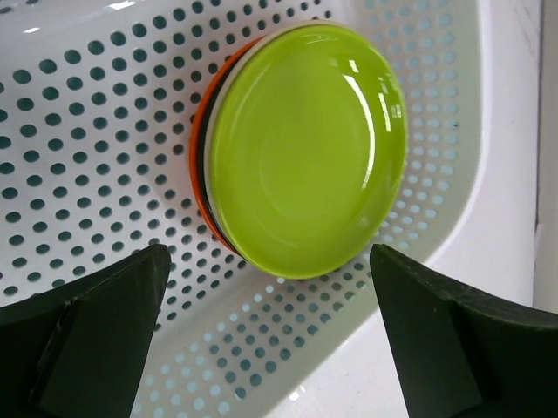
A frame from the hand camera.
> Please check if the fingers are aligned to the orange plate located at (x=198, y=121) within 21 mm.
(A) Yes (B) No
(B)
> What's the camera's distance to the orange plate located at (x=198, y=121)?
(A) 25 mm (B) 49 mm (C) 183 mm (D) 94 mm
(C)
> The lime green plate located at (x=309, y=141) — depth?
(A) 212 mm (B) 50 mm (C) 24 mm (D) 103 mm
(A)
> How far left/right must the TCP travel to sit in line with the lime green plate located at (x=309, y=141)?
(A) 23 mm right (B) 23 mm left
(A)
